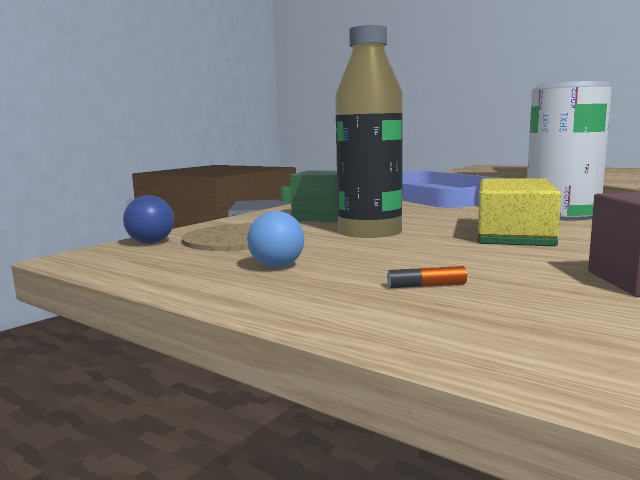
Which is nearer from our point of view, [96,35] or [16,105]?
[16,105]

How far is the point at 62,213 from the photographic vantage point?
2.92 metres

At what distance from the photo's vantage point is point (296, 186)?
512mm

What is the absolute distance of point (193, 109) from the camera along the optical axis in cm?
343.7

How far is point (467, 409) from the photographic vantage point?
183 millimetres

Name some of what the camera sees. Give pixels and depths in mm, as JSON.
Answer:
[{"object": "battery", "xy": [426, 277], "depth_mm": 296}, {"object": "sponge", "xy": [518, 212], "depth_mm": 386}]

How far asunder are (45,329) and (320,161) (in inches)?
80.19

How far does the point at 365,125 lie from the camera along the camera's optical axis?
0.41m

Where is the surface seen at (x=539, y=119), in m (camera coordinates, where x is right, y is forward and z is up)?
(0.200, 0.478, 0.110)

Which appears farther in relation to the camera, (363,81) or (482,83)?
(482,83)

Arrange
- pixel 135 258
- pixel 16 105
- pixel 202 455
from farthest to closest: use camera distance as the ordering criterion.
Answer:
pixel 16 105 > pixel 202 455 > pixel 135 258

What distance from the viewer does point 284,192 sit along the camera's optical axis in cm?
229.8

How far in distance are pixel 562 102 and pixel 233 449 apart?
154.3 cm

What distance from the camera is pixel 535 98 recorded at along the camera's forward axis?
482 millimetres

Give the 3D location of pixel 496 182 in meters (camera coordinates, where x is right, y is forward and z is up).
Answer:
(0.147, 0.437, 0.048)

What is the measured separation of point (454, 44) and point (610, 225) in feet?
9.49

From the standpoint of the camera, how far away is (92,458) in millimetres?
1664

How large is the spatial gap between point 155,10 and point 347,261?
3288mm
